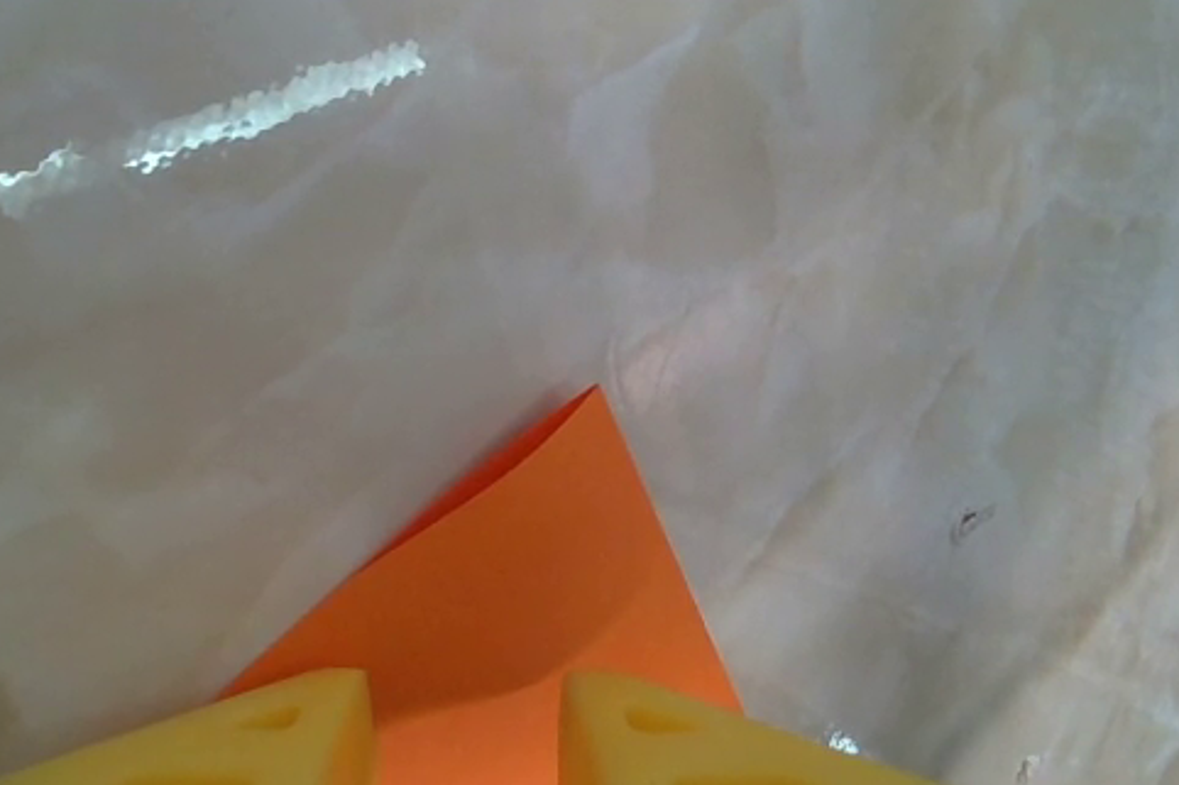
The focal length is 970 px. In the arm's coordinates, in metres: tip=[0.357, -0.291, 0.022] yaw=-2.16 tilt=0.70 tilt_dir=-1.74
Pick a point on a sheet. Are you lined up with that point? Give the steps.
Sheet: at (544, 551)
Spot straight below the gripper: (430, 691)
Offset right in the image ≈ 0.014 m
Offset up in the image ≈ 0.012 m
Image right, in the arm's axes = (cos(yaw), sin(yaw)) = (cos(-2.16), sin(-2.16)) = (-0.556, -0.831)
Image up, in the arm's axes = (-sin(yaw), cos(yaw)) = (0.831, -0.556)
Move = offset right · image right + offset up · image up = 0.014 · (-0.556, -0.831) + 0.012 · (0.831, -0.556) = (0.002, -0.018) m
Target = tip + move = (0.357, -0.291) + (0.002, -0.018) = (0.359, -0.309) m
Length of the move = √(0.002² + (-0.018)²) = 0.018 m
Lined up (within 0.02 m)? 0.018 < 0.02, so yes
